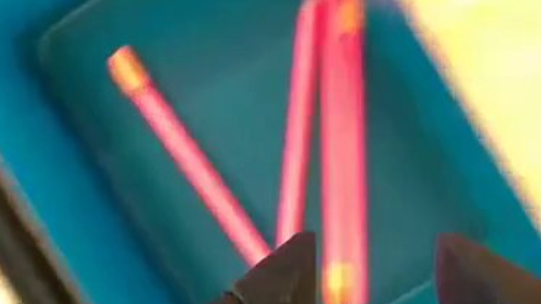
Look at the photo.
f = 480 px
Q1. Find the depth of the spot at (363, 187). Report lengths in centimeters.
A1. 25.9

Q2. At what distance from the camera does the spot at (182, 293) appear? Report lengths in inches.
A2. 11.0

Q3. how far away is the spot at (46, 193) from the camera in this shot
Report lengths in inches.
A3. 9.3

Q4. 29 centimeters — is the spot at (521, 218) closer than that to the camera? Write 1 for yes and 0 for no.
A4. 1

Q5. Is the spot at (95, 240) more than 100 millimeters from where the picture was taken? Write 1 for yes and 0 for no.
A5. 1

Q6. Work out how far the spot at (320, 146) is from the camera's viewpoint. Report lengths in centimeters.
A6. 26.3

